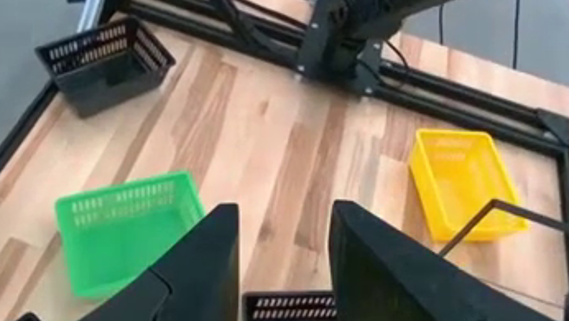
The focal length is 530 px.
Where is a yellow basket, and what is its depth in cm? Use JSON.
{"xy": [461, 175], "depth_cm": 76.5}
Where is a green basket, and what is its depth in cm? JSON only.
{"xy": [124, 221], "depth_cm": 63.8}
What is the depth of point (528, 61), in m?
2.32
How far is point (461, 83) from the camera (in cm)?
86.4
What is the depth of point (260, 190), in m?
0.69
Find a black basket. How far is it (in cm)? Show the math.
Position in the image: (109, 63)
Edge pixels: (56, 85), (159, 41)
Span in the image = √((159 − 56)² + (85 − 41)²) = 112 px
Physical span ≈ 15.7 cm
Depth = focal length × physical span ÷ span in the image = 530 × 15.7 ÷ 112 = 74.3 cm
